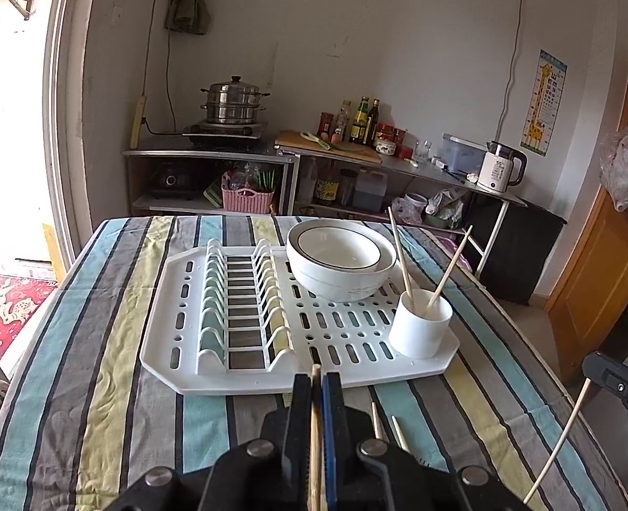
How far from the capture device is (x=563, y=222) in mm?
1653

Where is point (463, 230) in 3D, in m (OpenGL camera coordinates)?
(0.859, 0.160, -1.756)

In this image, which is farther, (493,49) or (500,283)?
(500,283)

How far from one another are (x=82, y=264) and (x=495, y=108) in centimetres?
200.6

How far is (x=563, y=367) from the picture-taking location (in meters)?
1.39

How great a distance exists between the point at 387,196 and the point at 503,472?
1.64 metres

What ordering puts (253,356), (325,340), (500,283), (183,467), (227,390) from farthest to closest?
(500,283) > (325,340) > (253,356) > (227,390) > (183,467)

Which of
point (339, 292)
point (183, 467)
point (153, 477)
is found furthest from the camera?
point (339, 292)

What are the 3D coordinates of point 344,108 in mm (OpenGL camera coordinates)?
(153, 767, -1577)

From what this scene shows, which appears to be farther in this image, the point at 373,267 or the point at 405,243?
the point at 405,243

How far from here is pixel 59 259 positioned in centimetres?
107.4

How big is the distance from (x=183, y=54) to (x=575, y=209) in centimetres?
245.9

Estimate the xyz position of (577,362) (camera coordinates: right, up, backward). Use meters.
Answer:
(1.421, -0.511, -1.261)

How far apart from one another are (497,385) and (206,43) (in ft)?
5.98

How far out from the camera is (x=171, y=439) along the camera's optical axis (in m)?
0.24

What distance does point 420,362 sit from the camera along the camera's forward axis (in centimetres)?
36.7

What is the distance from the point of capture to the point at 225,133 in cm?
123.9

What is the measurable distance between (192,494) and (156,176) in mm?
1513

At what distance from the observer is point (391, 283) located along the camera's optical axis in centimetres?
52.7

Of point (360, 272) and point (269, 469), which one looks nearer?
point (269, 469)

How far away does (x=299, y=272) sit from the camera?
1.396ft

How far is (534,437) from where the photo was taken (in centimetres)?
29.0

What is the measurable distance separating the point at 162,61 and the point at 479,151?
161.6 cm
